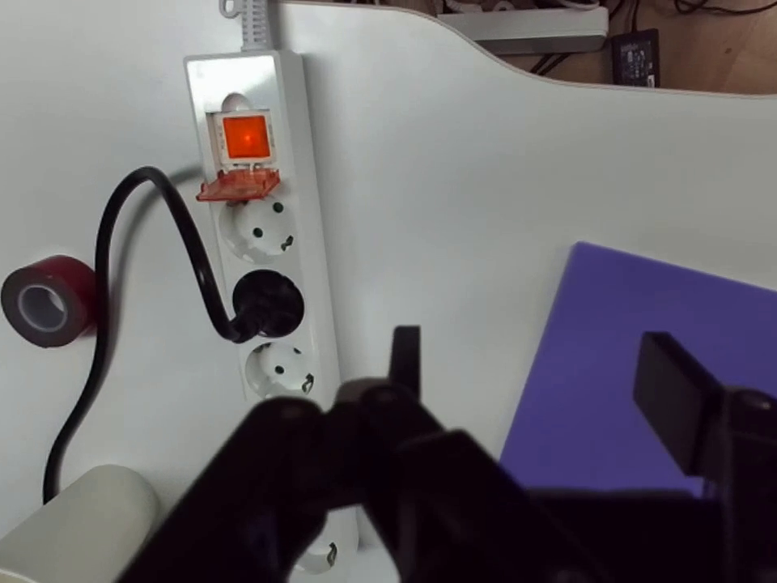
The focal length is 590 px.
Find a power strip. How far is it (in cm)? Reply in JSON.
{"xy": [247, 86], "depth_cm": 28.2}
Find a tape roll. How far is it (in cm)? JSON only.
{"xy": [49, 288], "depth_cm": 34.5}
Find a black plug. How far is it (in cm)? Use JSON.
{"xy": [265, 298], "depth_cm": 31.0}
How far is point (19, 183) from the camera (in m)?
0.35
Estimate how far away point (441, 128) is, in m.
0.32
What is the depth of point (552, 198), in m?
0.33
